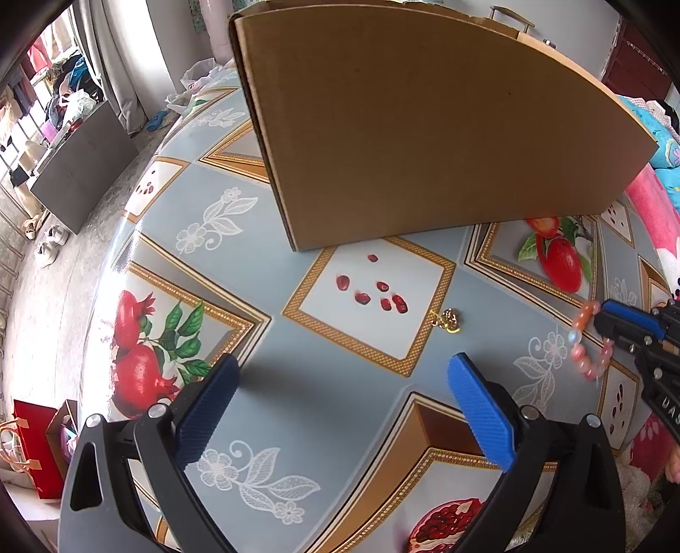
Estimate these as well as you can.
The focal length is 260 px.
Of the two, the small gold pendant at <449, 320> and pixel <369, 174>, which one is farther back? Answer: That would be the small gold pendant at <449, 320>.
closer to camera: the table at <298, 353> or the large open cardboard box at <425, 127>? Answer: It looks like the large open cardboard box is nearer.
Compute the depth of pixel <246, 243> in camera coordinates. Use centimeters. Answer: Estimated at 14.0 centimeters.
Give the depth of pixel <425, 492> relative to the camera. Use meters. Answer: The depth is 0.087 meters.
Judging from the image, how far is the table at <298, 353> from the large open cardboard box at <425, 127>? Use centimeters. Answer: 10.6 centimeters
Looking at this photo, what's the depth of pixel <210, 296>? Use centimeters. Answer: Roughly 12.7 centimeters from the viewpoint.
